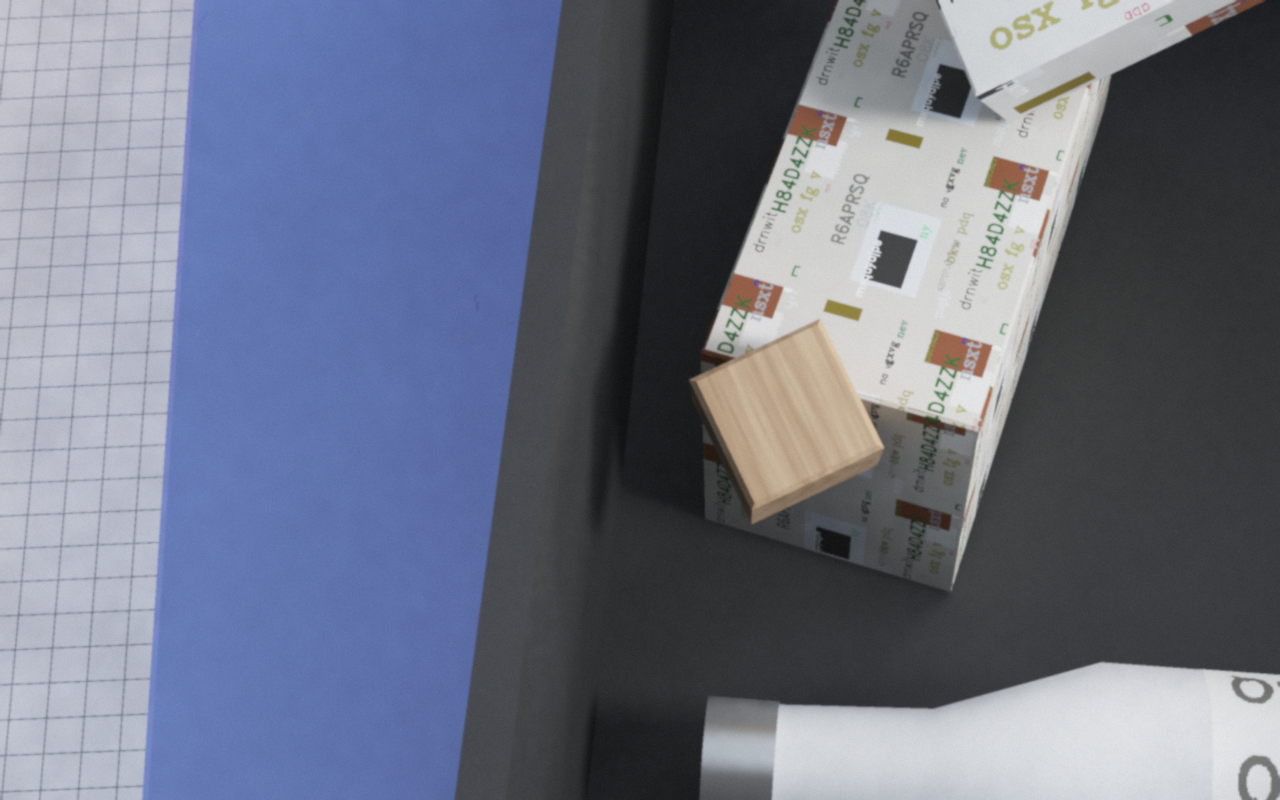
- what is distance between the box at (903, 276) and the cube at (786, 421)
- 2.5 in
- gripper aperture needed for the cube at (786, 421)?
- 1.3 in
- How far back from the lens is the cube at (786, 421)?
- 22.2 in
